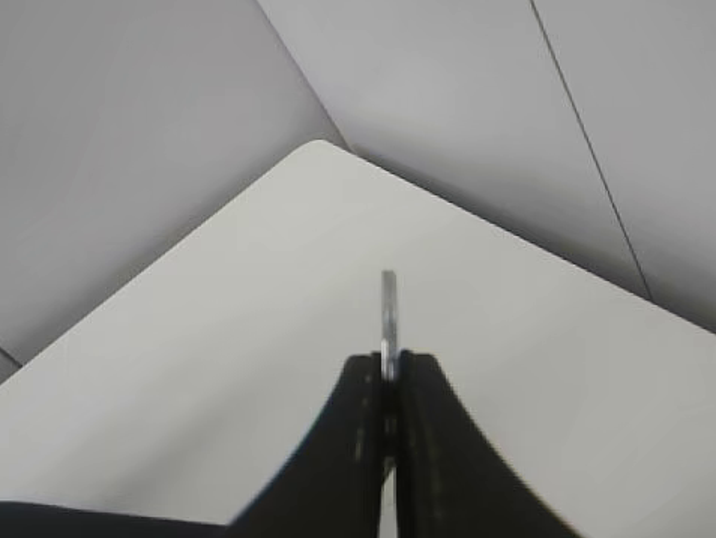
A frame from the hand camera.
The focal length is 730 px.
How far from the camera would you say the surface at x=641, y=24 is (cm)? Looks like 29.3 centimetres.
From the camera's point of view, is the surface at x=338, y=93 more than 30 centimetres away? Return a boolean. true
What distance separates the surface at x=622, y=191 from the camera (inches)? That's 15.5 inches.
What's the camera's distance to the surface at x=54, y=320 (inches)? Roughly 29.5 inches.
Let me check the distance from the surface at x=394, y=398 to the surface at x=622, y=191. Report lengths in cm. Somewhere around 33.0 centimetres.
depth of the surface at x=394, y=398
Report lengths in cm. Somewhere near 10.1 centimetres.
